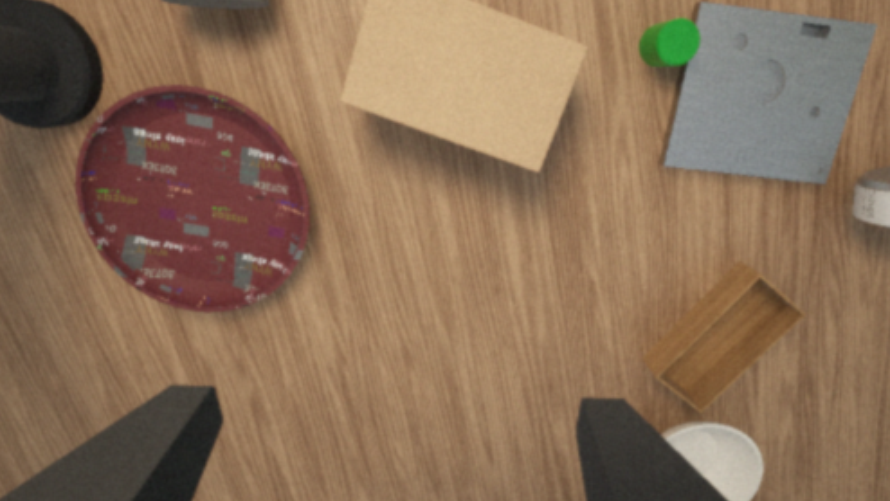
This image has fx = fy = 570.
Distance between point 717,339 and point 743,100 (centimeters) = 20.7
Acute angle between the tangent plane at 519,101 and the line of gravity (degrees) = 90
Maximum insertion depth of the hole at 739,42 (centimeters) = 0.4
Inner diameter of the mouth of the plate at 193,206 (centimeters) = 16.9
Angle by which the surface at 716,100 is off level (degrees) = 0
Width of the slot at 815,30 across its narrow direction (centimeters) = 0.9
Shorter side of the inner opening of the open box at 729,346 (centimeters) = 5.3
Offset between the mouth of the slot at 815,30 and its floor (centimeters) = 1.1
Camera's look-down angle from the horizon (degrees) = 74
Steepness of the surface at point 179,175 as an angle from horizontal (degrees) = 0
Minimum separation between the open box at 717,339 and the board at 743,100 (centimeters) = 7.3
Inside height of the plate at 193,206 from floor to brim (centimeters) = 2.0
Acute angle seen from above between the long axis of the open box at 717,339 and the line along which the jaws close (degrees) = 53
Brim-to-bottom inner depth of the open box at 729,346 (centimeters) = 3.4
